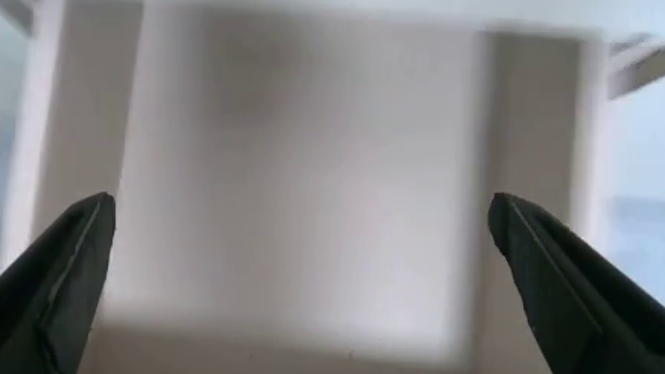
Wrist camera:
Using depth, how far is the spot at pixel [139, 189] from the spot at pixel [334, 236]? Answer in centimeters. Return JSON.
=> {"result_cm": 17.1}
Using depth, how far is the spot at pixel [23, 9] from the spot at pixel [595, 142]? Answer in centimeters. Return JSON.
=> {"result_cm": 35.1}
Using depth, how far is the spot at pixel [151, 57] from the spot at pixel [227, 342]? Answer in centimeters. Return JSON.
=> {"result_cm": 25.3}
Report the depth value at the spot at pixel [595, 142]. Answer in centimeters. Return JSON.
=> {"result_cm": 30.5}
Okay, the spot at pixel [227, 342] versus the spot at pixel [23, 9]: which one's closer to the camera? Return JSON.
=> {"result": "spot at pixel [23, 9]"}
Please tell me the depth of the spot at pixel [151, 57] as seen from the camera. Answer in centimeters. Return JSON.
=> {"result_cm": 41.5}
